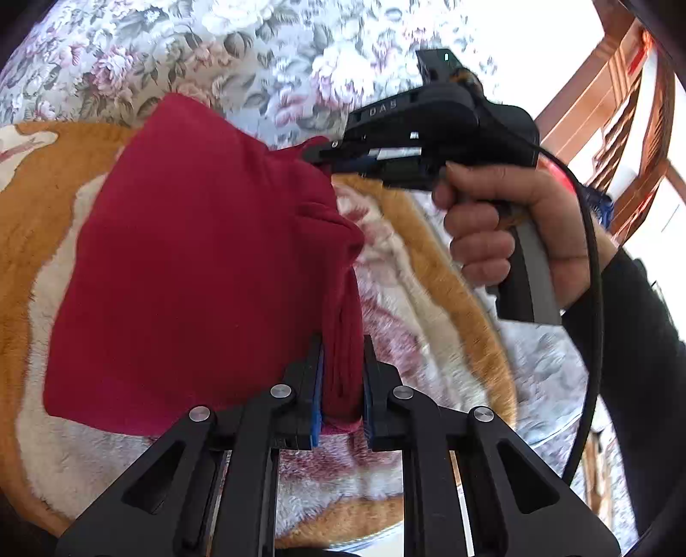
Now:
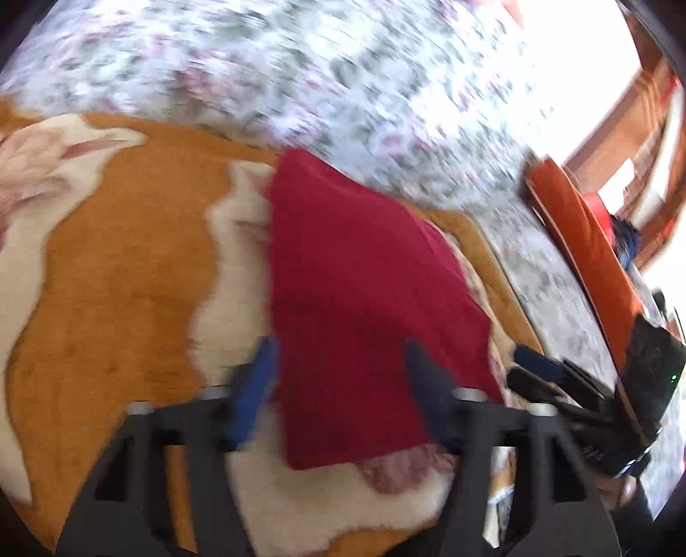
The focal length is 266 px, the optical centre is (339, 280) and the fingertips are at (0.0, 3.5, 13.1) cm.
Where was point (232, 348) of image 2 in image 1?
[54, 299]
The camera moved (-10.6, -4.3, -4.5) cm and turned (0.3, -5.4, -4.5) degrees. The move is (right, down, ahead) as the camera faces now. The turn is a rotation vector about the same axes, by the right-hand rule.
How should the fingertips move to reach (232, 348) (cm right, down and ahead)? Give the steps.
Same point in image 1: (54, 299)
Lens distortion: too large to triangulate
Estimated depth ≈ 15.4 cm
Right of the camera ≈ -6.8 cm
Down from the camera ≈ 4.3 cm
From the fingertips = (right, down, depth) - fingertips = (-6.8, 4.3, 15.4) - (0.0, 3.5, 13.1) = (-6.8, 0.8, 2.3) cm
Between the fingers? no
